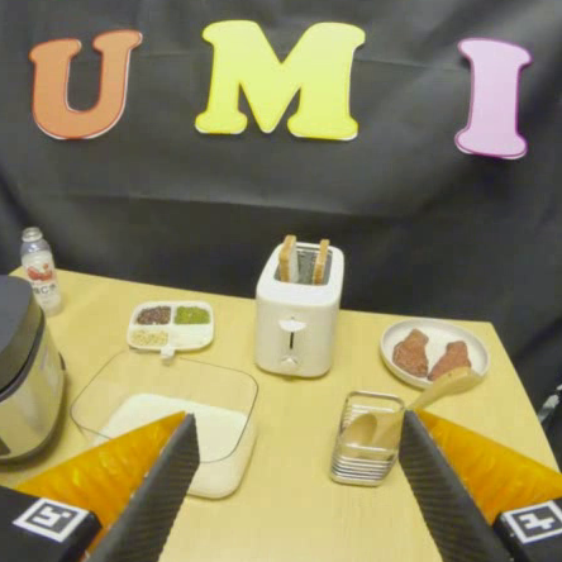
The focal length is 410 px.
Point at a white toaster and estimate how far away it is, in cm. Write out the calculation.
Position in the image: (299, 306)
Edge pixels: (257, 304), (337, 315)
Size in pixels = √((337 − 257)² + (315 − 304)²) = 81 px
True size ≈ 11.9 cm
Distance from the camera = focal length × true size ÷ size in pixels = 410 × 11.9 ÷ 81 = 60.2 cm
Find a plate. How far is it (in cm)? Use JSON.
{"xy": [439, 332], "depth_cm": 75.5}
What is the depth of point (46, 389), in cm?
42.6
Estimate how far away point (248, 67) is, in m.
0.783
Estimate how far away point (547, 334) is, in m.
0.932
